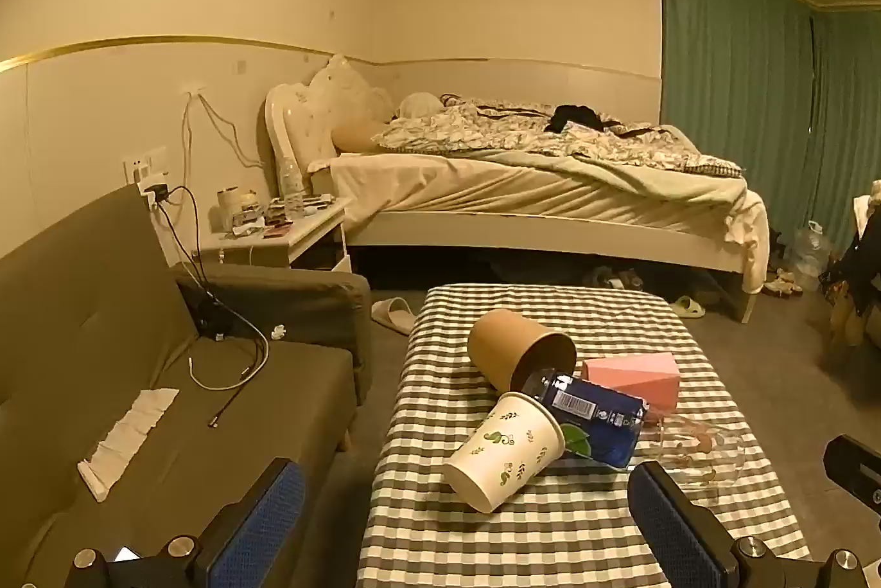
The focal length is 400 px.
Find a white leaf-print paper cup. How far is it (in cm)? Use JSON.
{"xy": [506, 454], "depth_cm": 28.2}
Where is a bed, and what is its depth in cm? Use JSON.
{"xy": [544, 187], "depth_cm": 135.2}
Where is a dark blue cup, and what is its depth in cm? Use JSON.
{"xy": [593, 419], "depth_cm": 30.6}
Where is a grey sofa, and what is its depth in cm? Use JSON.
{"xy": [127, 361], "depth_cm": 63.3}
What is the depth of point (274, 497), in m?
0.089
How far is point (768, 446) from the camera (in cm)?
93.8
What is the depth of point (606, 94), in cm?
225.5
